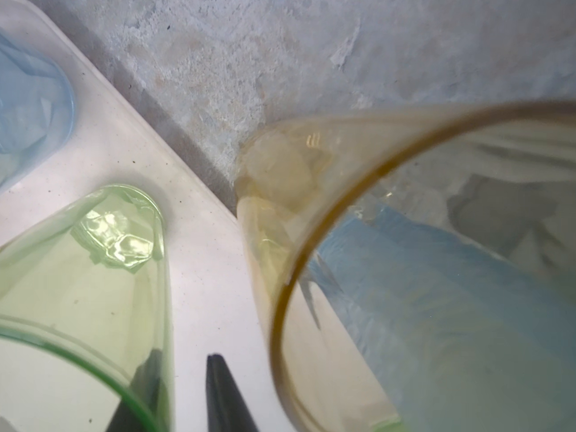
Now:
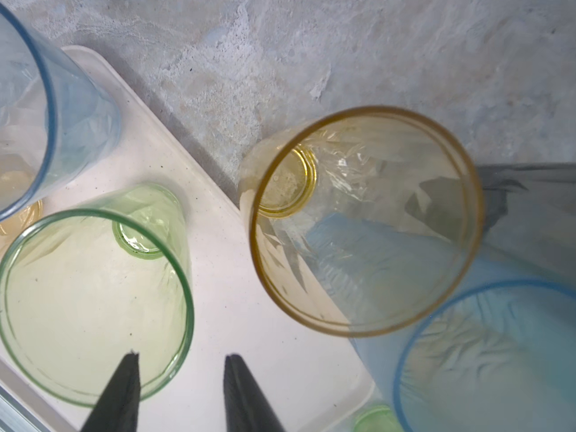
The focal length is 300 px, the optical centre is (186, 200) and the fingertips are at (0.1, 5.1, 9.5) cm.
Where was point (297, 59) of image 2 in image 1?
[314, 11]
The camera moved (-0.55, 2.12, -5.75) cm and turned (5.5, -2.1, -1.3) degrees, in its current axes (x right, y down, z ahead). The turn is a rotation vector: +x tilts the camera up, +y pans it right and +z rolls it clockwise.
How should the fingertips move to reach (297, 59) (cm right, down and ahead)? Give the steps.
Same point in image 1: (314, 11)
Lens distortion: small
With the camera's turn undone = (314, 11) rotated by (-5.5, 2.1, 1.3) degrees = (324, 49)
Parallax in x = 324 − 297 = 27 px
Pixels from centre = 324 − 186 = 138 px
Depth = (focal length × move right − pixels from centre × move ahead) / parallax = (300 × (-0.55) − 138 × (-5.75)) / 27 = (-165 − (-793.5)) / 27 = 628.5 / 27 = 23.3 cm
Right of the camera ≈ 8.6 cm
Down from the camera ≈ -10.2 cm
From the fingertips = (right, down, depth) − fingertips = (8.6, -10.2, 23.3) − (0.1, 5.1, 9.5) = (8.5, -15.3, 13.8) cm
Would closing now pinch that exact spot? no
